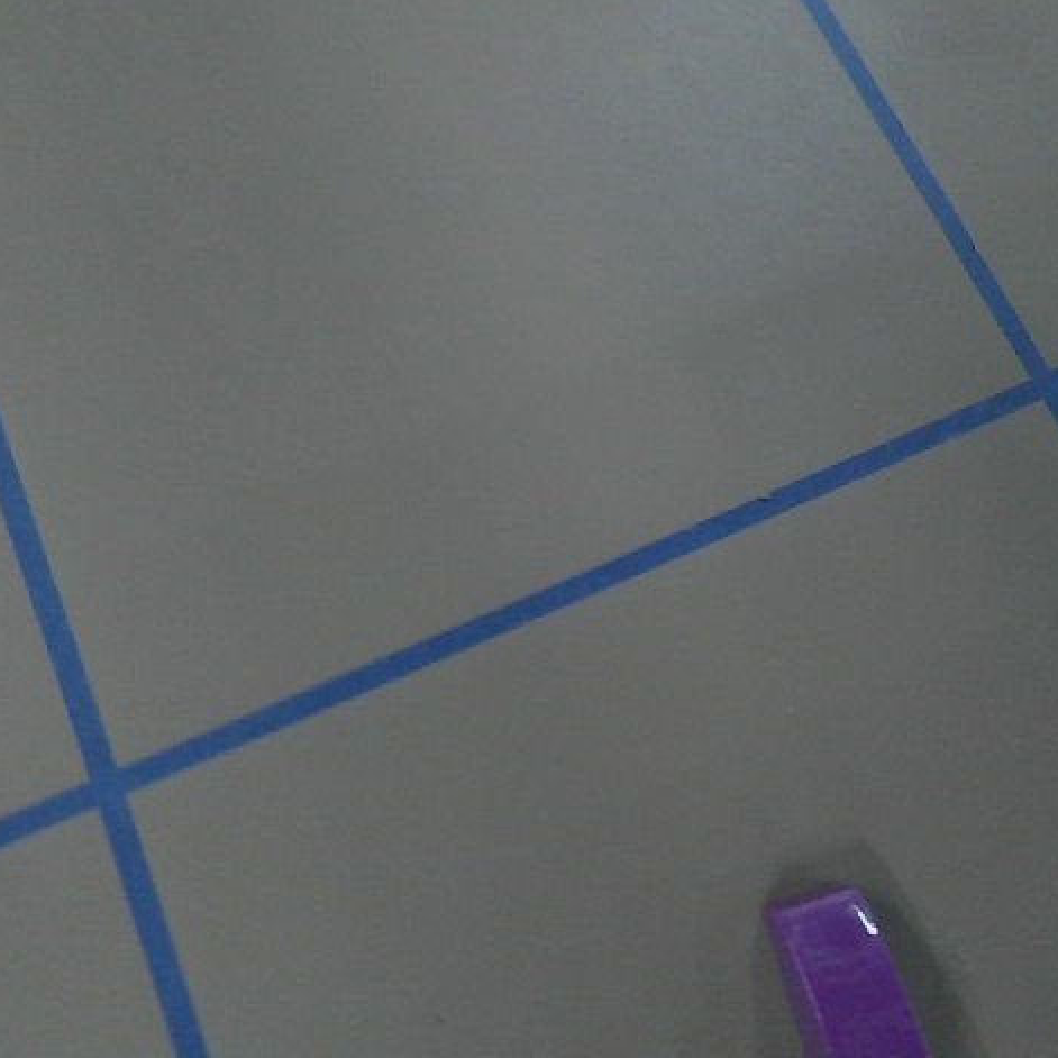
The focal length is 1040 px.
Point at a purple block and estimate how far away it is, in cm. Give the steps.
Position in the image: (843, 980)
Opposite edges: (789, 997), (895, 969)
Span in pixels = √((895 − 789)² + (997 − 969)²) = 110 px
Real span ≈ 3.7 cm
Depth = focal length × real span / span in pixels = 1040 × 3.7 / 110 = 35.0 cm
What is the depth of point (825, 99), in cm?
47.1
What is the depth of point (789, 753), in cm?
39.3
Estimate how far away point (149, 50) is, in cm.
45.3
